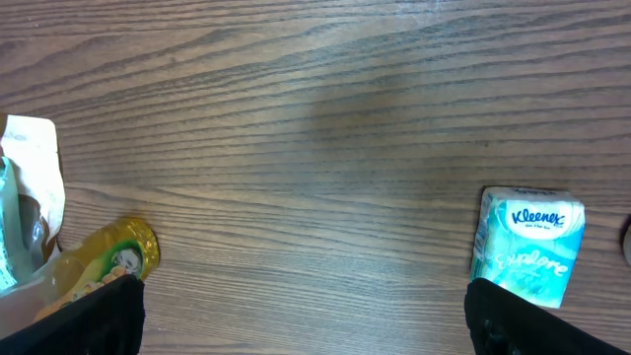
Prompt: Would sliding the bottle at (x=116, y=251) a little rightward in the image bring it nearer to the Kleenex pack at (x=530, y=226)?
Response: Yes.

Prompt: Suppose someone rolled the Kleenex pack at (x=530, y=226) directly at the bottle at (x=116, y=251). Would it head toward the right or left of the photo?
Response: Left.

